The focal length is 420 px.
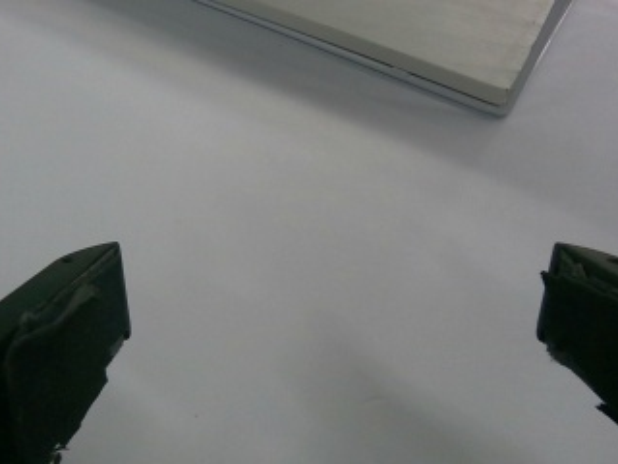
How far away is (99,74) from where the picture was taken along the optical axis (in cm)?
23.6

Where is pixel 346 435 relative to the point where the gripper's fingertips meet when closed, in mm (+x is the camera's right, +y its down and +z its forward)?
(7, 59, 22)

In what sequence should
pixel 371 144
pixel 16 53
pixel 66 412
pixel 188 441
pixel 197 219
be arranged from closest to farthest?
pixel 66 412 < pixel 188 441 < pixel 197 219 < pixel 371 144 < pixel 16 53

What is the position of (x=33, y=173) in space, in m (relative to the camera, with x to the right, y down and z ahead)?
(-0.131, -0.028, 0.194)

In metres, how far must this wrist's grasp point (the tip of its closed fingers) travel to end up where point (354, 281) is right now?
0.055

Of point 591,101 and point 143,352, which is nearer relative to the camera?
point 143,352

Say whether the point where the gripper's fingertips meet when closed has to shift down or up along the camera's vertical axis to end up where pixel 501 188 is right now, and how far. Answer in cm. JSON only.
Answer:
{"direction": "up", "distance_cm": 2.6}

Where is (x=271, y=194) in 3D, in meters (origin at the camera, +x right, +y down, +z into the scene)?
(-0.017, -0.017, 0.188)

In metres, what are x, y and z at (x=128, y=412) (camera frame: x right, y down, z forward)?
(-0.061, 0.061, 0.138)

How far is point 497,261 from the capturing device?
170mm

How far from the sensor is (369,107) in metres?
0.220

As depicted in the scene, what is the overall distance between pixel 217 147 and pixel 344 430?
13.7 cm

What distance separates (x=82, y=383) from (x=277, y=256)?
0.344ft

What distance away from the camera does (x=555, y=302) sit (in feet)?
0.277

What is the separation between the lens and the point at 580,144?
0.206 meters

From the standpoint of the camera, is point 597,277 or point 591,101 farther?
point 591,101

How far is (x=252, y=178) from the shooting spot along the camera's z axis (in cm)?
19.3

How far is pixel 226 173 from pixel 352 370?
4.10 inches

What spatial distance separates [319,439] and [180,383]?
51 millimetres

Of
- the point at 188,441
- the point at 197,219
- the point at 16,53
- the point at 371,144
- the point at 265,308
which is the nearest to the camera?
the point at 188,441

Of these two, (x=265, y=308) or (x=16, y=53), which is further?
(x=16, y=53)

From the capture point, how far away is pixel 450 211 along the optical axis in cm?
18.3

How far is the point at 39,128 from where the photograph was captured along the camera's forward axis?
8.32 inches

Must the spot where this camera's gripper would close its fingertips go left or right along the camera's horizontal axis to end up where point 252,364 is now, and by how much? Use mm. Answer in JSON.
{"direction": "left", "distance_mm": 25}

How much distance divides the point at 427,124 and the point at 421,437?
5.70 inches

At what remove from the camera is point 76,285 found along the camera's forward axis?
0.071 meters

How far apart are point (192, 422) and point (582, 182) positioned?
0.192m
